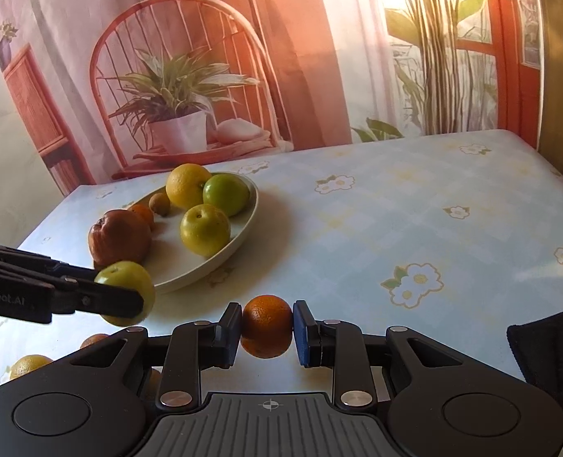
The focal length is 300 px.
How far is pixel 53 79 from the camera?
0.51 meters

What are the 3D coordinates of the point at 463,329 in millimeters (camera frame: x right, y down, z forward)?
(118, 64, 165)

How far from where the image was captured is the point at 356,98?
1.583 ft

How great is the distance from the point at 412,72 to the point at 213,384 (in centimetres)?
50.6

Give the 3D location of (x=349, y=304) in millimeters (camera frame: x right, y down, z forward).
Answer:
(48, 53, 208)

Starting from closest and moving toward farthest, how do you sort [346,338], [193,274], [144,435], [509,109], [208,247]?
[144,435] < [346,338] < [193,274] < [208,247] < [509,109]

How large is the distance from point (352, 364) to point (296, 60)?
0.49 meters

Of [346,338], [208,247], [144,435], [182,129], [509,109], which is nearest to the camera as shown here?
[144,435]

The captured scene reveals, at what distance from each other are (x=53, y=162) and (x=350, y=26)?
31.99 inches

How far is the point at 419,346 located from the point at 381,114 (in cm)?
49.5

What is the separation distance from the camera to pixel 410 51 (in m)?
0.40

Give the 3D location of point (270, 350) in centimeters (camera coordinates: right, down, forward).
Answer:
(-0.5, 5.5, 13.1)

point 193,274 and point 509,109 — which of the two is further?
point 509,109

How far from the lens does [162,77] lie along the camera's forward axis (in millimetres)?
501

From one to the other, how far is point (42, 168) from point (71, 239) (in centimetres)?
70.6

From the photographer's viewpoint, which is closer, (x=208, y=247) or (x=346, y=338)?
(x=346, y=338)

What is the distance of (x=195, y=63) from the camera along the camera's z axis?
0.47m

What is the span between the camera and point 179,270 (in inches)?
10.77

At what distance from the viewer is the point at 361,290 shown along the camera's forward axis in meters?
0.21

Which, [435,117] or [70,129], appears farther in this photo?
[70,129]

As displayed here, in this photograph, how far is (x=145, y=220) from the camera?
1.096ft

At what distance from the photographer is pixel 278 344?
13.0 cm

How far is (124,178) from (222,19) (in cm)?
46.4
